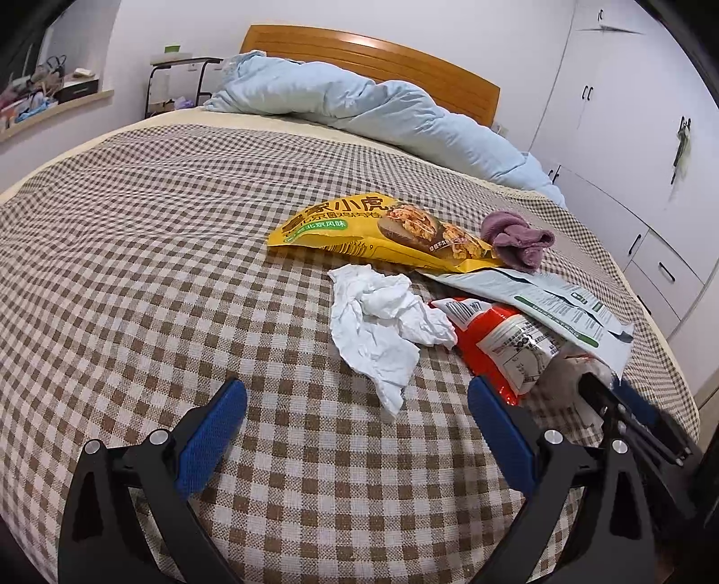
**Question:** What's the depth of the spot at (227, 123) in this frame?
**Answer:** 64.7 centimeters from the camera.

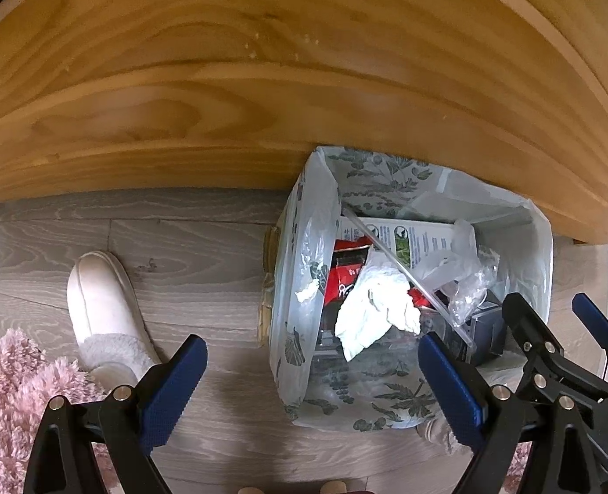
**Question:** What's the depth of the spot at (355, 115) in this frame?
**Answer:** 13.9 centimeters from the camera.

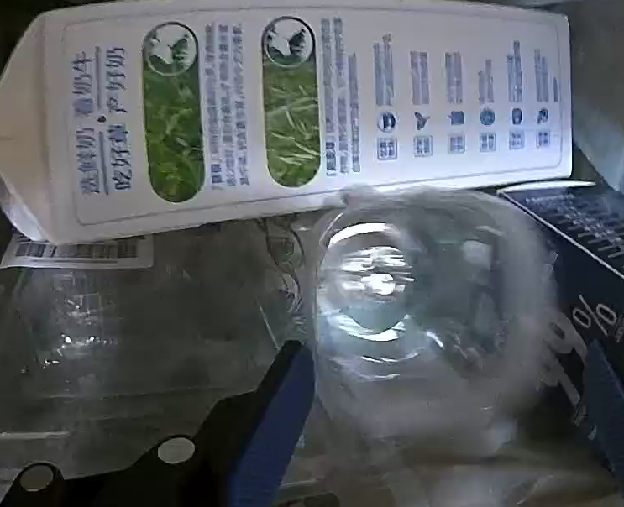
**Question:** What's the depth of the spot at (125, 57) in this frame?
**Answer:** 14.0 centimeters from the camera.

